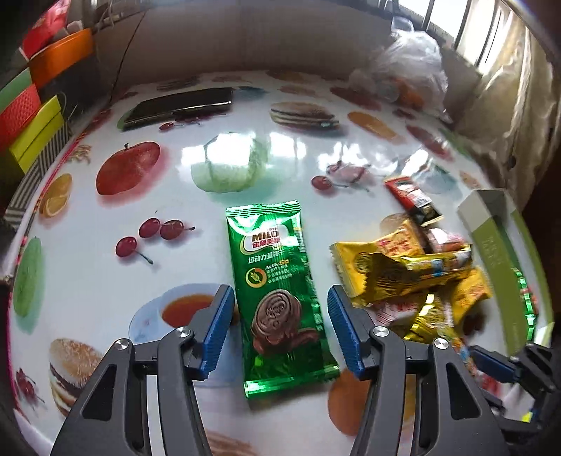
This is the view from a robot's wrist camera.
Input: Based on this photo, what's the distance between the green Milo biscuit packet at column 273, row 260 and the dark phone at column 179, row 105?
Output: Roughly 10.3 inches in a straight line.
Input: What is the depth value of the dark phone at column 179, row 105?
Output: About 9.3 inches.
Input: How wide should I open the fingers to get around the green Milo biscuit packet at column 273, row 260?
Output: Something like 1.8 inches.
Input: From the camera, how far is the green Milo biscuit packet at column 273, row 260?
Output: I'd say 5.2 inches.
